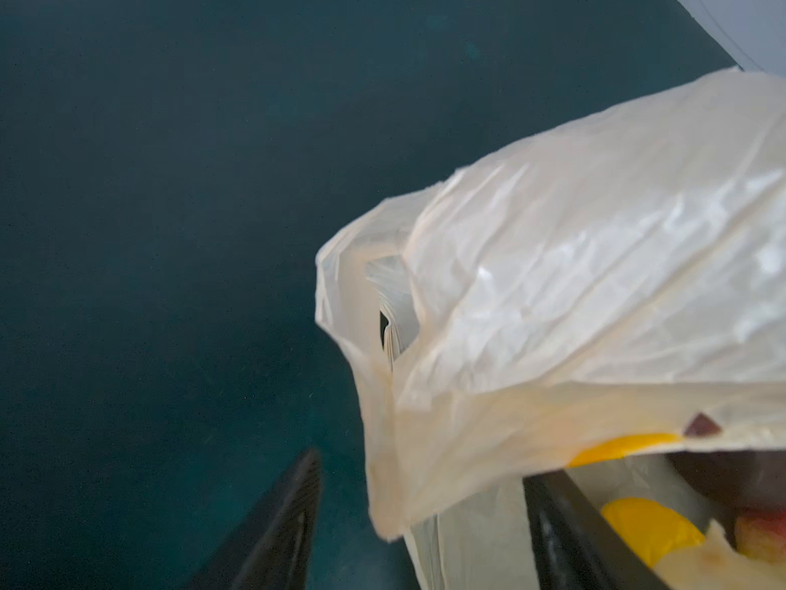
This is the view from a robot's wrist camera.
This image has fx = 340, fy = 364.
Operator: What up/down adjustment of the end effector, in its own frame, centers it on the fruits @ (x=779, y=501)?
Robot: down by 9.7 cm
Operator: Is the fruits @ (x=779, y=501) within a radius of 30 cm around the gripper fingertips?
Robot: yep
